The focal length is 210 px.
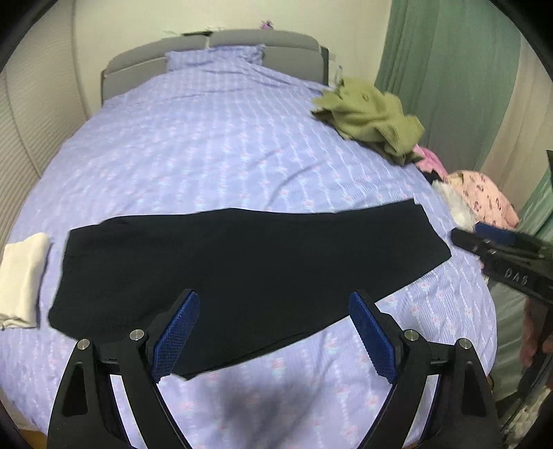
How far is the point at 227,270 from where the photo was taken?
34.6 cm

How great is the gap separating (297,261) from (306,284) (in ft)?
0.15

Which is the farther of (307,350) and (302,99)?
(302,99)

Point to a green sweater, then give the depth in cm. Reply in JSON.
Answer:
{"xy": [373, 117], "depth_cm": 62.5}

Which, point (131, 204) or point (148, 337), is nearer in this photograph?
point (148, 337)

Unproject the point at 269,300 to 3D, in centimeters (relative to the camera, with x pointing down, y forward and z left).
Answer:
(10.5, 33.2, 0.6)

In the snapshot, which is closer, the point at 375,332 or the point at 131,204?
the point at 375,332

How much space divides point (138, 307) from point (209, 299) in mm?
126

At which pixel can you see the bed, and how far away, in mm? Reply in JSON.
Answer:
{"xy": [207, 138], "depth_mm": 592}

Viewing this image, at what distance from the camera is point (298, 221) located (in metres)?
0.44

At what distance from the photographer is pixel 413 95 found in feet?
3.73

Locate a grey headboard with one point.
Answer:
(242, 41)

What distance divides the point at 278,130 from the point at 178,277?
58.0 cm

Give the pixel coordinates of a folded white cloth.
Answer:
(24, 276)

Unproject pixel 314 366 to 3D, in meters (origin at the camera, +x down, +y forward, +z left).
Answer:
(0.208, 0.285, -0.063)

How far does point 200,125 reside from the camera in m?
0.65

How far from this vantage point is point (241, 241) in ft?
1.24

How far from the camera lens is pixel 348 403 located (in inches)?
9.72

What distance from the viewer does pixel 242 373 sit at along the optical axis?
27.2cm

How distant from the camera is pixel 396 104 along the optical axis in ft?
2.11

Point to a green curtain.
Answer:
(449, 69)

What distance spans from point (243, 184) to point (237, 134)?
9.53 inches
